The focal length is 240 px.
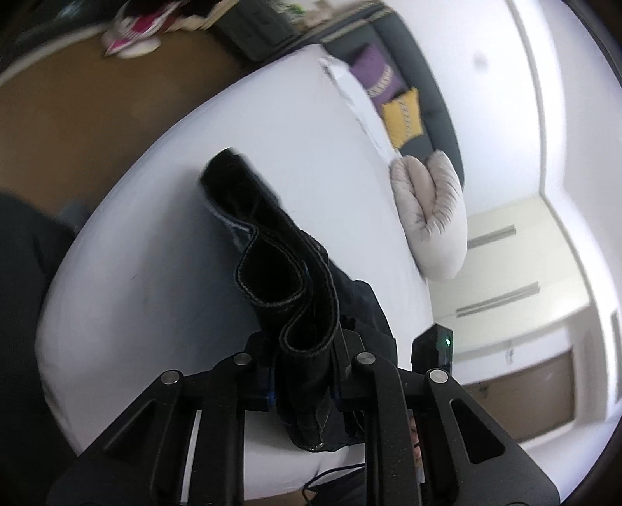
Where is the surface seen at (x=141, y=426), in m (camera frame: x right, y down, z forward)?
(-0.048, 0.051, 0.044)

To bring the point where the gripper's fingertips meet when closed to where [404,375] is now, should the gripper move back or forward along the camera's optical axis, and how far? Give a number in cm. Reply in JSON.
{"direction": "back", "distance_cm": 5.8}

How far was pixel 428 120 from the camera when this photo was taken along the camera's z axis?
1.48m

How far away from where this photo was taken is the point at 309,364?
0.249 feet

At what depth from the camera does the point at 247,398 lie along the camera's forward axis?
0.212 ft

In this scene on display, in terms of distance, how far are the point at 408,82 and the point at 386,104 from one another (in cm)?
29.9

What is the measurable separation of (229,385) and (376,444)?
1.82 inches

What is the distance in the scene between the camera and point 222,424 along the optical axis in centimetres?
4.8

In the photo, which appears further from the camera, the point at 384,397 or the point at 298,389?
the point at 298,389

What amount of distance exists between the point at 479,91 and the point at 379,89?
100.5 centimetres

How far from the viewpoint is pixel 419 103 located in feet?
4.57

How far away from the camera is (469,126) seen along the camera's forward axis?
1519 millimetres

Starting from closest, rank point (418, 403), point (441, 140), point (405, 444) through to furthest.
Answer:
point (405, 444) < point (418, 403) < point (441, 140)

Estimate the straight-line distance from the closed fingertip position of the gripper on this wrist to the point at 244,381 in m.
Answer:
0.06

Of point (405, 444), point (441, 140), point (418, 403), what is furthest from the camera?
point (441, 140)

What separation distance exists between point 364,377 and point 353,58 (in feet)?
5.97

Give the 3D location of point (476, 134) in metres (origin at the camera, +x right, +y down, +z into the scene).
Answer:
(1.554, -1.098, 1.550)

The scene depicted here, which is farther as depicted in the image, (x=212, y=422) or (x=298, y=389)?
(x=298, y=389)

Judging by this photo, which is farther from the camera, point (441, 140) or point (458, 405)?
point (441, 140)

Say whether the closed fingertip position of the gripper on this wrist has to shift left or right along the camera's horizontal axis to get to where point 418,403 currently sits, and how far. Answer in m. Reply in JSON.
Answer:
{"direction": "right", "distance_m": 0.039}

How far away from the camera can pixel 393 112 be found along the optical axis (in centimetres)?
137.4

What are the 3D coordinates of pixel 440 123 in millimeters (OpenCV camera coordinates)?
(1080, -1051, 1485)

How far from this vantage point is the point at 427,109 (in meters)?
1.42

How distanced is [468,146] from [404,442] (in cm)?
243.3

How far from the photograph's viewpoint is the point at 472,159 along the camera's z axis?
1746mm

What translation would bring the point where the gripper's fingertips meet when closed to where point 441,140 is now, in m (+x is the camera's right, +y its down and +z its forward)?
(1.128, -0.985, 1.452)

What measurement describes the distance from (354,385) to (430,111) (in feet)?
6.64
